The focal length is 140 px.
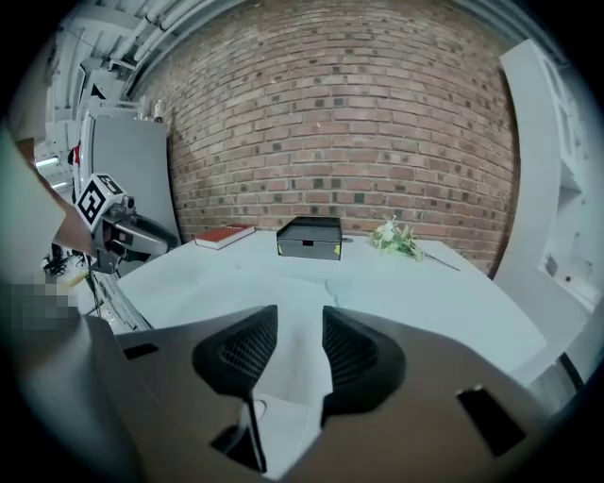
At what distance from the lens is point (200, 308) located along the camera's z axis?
0.805 ft

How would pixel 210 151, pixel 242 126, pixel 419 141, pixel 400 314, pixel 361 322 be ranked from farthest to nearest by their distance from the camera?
1. pixel 210 151
2. pixel 242 126
3. pixel 419 141
4. pixel 400 314
5. pixel 361 322

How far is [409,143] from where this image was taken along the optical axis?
0.440 metres

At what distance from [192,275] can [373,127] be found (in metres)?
0.833

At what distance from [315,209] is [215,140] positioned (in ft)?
2.225

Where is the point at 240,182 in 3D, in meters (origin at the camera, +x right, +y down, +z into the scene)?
(-0.330, -0.289, 0.674)

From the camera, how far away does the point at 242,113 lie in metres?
0.539

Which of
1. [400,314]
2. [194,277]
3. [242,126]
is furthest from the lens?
[242,126]

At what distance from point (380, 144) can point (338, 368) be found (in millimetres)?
681

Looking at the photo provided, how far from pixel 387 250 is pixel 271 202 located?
545 mm

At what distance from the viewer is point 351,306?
0.840 ft

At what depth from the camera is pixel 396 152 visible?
1.536 ft

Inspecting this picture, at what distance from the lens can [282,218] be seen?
0.688 m

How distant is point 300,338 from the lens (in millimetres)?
200

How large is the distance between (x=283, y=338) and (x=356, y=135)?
69.2cm

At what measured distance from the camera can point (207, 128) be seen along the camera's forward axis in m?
0.599

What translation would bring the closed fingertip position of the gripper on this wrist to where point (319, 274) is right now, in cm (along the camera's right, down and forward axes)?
(4.7, 4.2, 25.2)

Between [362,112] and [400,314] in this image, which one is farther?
[362,112]

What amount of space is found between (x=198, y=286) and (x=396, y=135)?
2.822 feet

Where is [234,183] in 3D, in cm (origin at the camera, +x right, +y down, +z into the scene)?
(-36.7, -29.0, 68.3)

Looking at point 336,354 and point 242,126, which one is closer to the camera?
point 336,354

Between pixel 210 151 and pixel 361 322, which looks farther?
pixel 210 151

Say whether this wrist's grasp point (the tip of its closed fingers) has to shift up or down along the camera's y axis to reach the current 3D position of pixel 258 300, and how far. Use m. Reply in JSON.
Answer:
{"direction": "down", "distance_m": 0.078}

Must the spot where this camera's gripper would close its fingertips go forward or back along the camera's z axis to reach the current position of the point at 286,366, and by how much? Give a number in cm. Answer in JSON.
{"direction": "forward", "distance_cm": 5.0}

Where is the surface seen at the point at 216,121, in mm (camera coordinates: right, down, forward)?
(-479, -643, 574)

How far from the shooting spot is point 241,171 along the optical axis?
650mm

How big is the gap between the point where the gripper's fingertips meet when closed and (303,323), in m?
0.155
